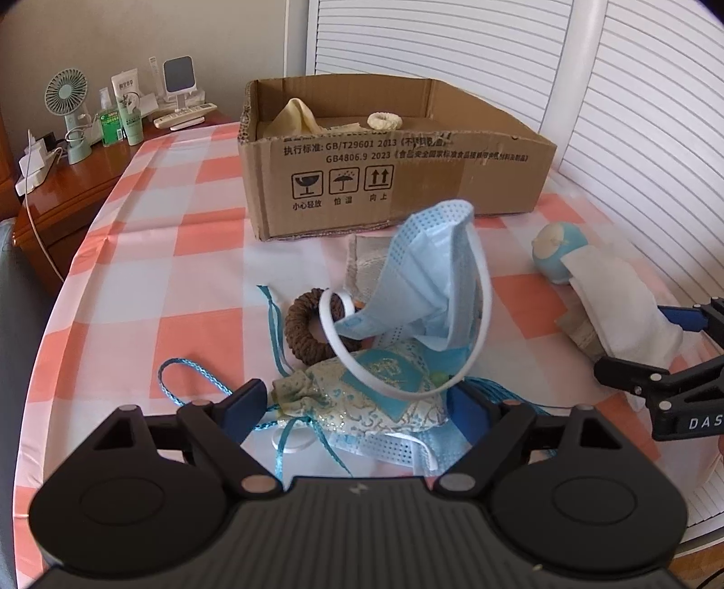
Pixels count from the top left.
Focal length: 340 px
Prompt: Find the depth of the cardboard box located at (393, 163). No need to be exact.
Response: I'd estimate 21 cm.

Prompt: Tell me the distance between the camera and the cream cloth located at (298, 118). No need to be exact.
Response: Somewhere near 29 cm.

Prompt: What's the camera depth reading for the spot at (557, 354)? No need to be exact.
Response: 18 cm or so.

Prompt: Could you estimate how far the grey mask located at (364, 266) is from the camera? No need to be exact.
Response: Somewhere near 18 cm.

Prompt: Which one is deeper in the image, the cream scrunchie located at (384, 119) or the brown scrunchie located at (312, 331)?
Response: The cream scrunchie is further.

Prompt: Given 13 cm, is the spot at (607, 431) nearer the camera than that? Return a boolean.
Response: true

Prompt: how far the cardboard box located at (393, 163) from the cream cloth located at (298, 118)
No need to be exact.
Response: About 15 cm apart.

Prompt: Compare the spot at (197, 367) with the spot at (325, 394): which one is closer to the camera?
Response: The spot at (325, 394).

